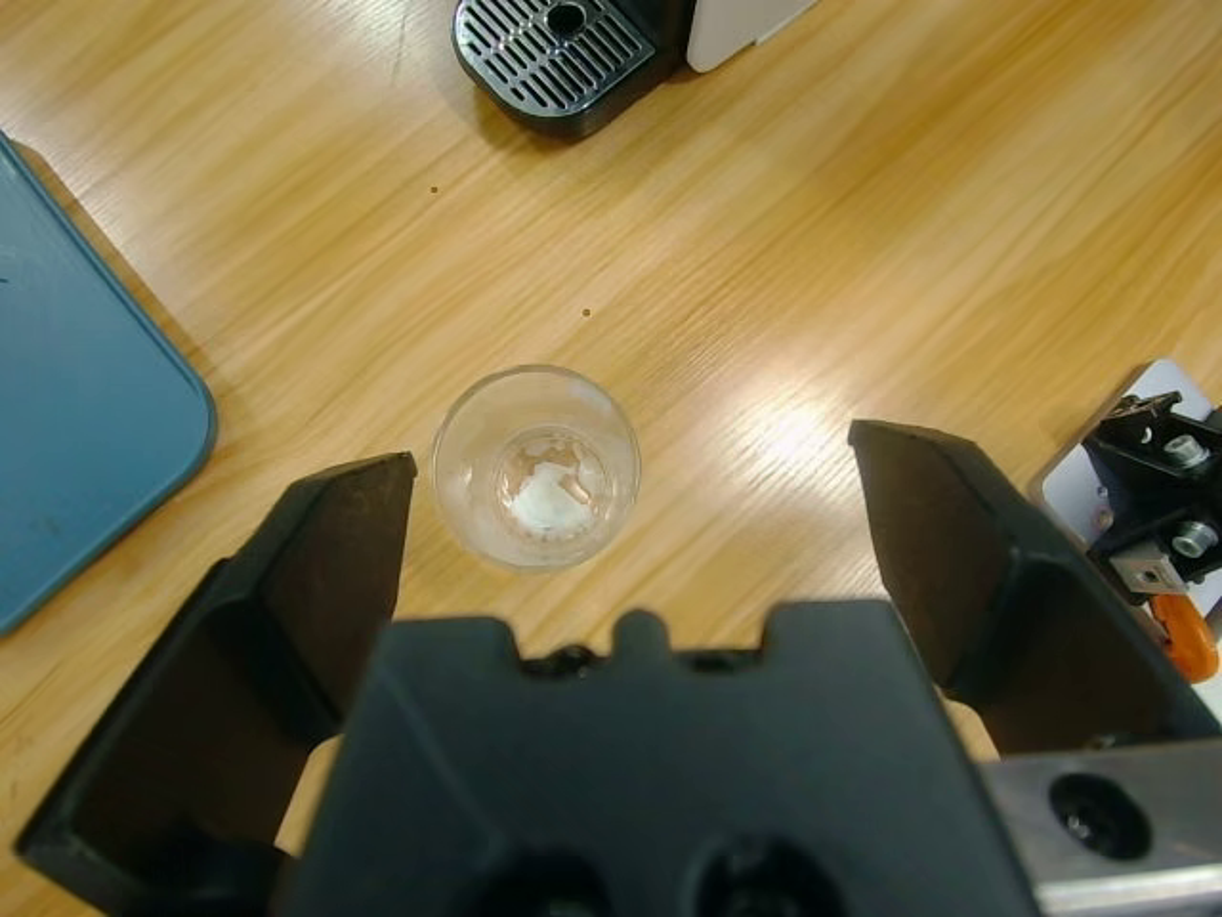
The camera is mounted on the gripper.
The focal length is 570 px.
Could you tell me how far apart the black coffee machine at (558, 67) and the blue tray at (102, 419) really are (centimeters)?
27 cm

